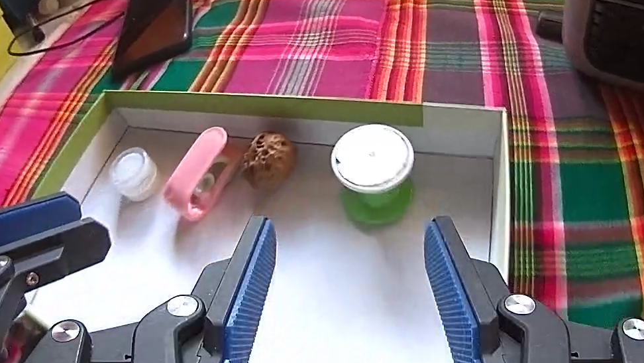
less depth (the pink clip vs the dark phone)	The pink clip
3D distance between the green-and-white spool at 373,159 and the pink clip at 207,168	0.083 metres
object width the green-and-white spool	0.030 metres
